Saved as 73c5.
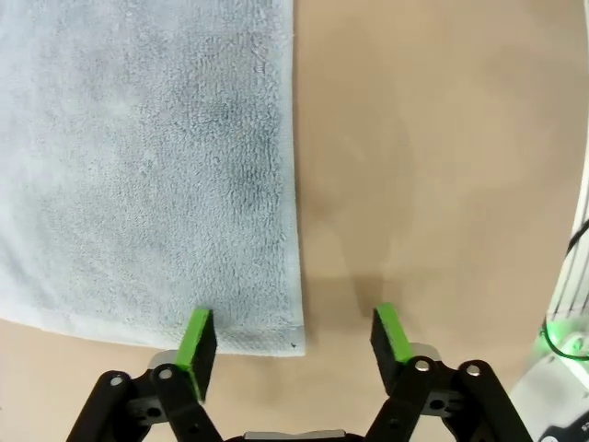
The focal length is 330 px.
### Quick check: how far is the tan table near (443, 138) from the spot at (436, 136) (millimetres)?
3 mm

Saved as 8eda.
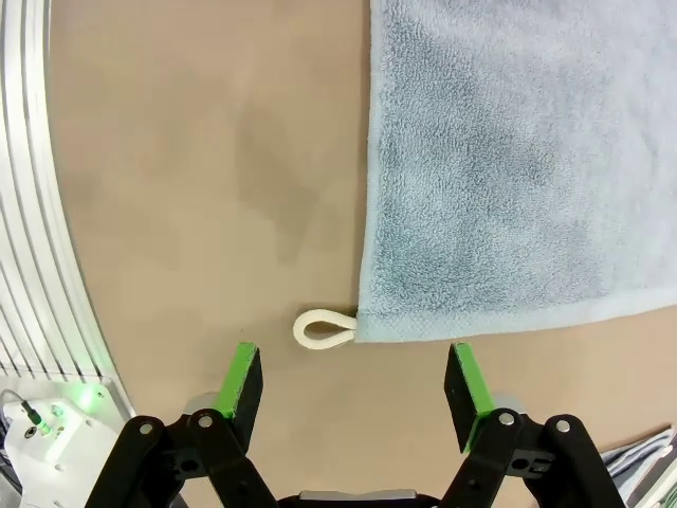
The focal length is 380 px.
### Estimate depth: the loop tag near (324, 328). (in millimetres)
195 mm

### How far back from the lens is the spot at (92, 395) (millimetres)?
361 mm

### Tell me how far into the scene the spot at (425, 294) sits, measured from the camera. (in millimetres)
191 mm

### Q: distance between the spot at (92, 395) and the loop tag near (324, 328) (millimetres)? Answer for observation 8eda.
347 mm

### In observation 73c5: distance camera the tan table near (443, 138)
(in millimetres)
124 mm

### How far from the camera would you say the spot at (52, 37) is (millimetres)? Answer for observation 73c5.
109 mm

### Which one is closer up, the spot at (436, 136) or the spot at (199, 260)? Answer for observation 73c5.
The spot at (436, 136)

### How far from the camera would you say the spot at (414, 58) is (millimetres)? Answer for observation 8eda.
144 mm

